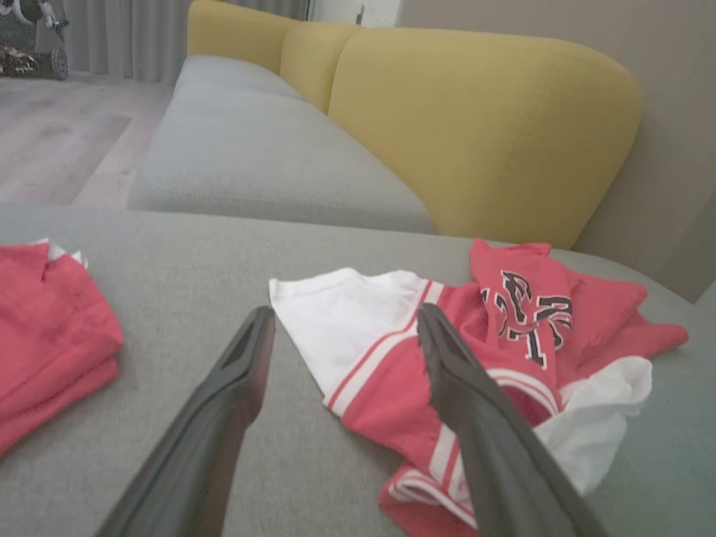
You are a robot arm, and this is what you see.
1. Give the depth of pixel (496, 23) relative to the camera.
44.4 inches
2. Estimate the distance from the camera to pixel (244, 359).
3.2 inches
3. What's the depth of pixel (444, 469) in this frame?
6.6 inches
4. Which is more close to camera, pixel (641, 422) or pixel (197, 77)?
Pixel (641, 422)
